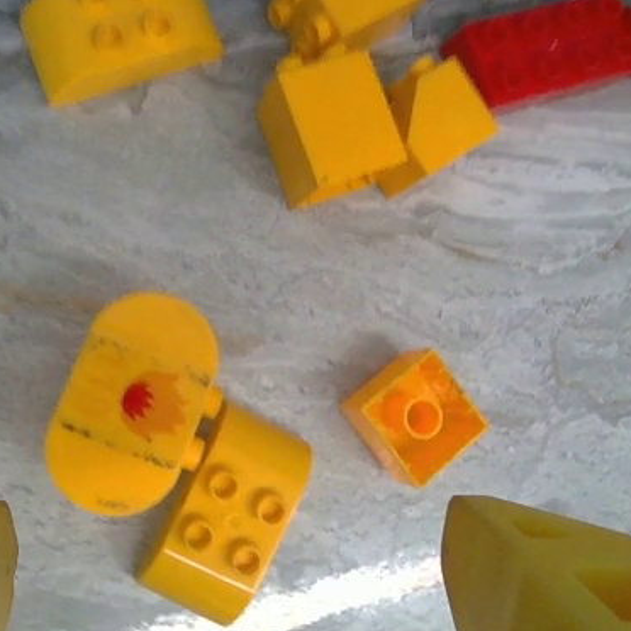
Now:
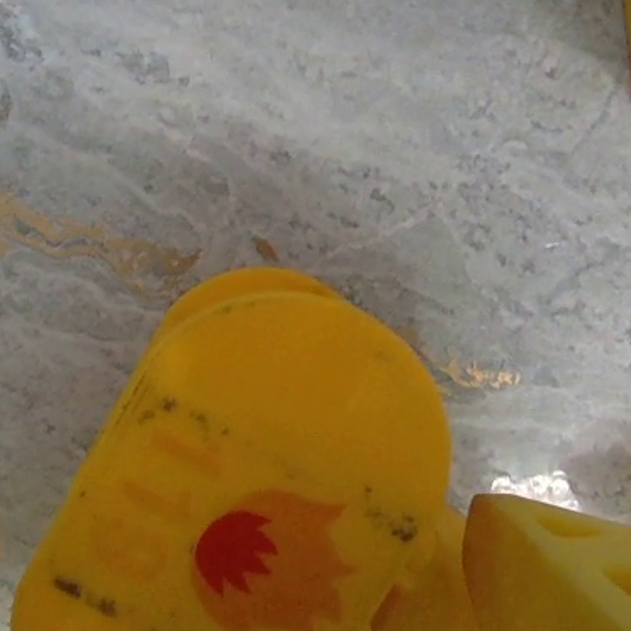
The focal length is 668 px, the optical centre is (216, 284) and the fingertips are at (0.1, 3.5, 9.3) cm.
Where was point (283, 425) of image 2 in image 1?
[149, 344]
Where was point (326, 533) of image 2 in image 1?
[173, 386]
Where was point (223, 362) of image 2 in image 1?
[122, 322]
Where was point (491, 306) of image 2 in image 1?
[245, 307]
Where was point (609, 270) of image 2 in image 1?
[295, 284]
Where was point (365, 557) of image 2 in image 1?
[191, 395]
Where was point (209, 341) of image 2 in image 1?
[116, 315]
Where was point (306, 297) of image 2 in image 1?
[155, 296]
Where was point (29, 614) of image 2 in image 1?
[52, 443]
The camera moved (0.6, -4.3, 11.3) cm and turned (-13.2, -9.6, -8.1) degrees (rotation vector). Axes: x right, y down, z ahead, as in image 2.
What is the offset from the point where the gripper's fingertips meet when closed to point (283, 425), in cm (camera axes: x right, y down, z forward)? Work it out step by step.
In image 1: (149, 344)
Lens distortion: small
With the camera's turn undone = (149, 344) rotated by (13.2, 9.6, 8.1) degrees = (264, 187)
Disparity in y = 187 - 425 = -238 px
Pixels from centre = 187 - 284 = -97 px
Depth = (focal length * move down - pixels from centre * move ahead) / disparity = (668 * (-4.3) - (-97) * 11.3) / (-238) = (-2872.4 - (-1096.1)) / (-238) = -1776.3 / (-238) = 7.5 cm
Right of the camera = (x - centre x) * depth / focal length = (283 - 216) * 7.5 / 668 = 0.8 cm
Down from the camera = (y - centre y) * depth / focal length = (425 - 284) * 7.5 / 668 = 1.6 cm
Offset = (right, down, depth) - fingertips = (0.8, 1.6, 7.5) - (0.1, 3.5, 9.3) = (0.7, -1.9, -1.8) cm
Between the fingers? no
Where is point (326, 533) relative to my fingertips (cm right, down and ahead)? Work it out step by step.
In image 1: (173, 386)
Lens distortion: small
With the camera's turn undone = (173, 386) rotated by (13.2, 9.6, 8.1) degrees = (282, 232)
Disparity in y = 232 - 533 = -301 px
Pixels from centre = 232 - 284 = -52 px
Depth = (focal length * move down - pixels from centre * move ahead) / disparity = (668 * (-4.3) - (-52) * 11.3) / (-301) = (-2872.4 - (-587.6)) / (-301) = -2284.8 / (-301) = 7.6 cm
Right of the camera = (x - centre x) * depth / focal length = (326 - 216) * 7.6 / 668 = 1.3 cm
Down from the camera = (y - centre y) * depth / focal length = (533 - 284) * 7.6 / 668 = 2.8 cm
Offset = (right, down, depth) - fingertips = (1.3, 2.8, 7.6) - (0.1, 3.5, 9.3) = (1.2, -0.7, -1.7) cm
Between the fingers? maybe
